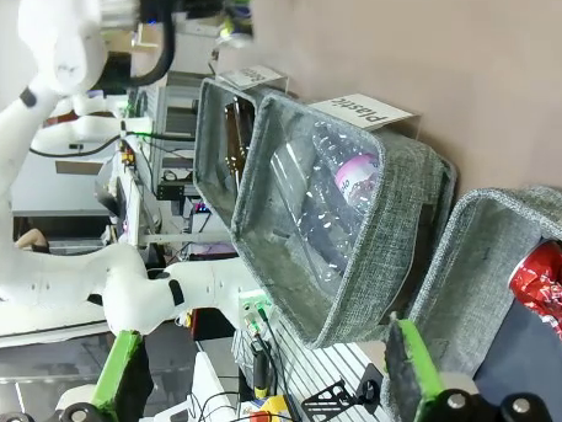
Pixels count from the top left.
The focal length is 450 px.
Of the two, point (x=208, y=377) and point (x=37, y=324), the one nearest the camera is point (x=208, y=377).
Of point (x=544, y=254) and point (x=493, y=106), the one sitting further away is point (x=493, y=106).
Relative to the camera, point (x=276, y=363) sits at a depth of forty inches.
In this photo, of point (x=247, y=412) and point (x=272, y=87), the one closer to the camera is point (x=272, y=87).
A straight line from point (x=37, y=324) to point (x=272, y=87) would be one hundred thirty-nine inches long.
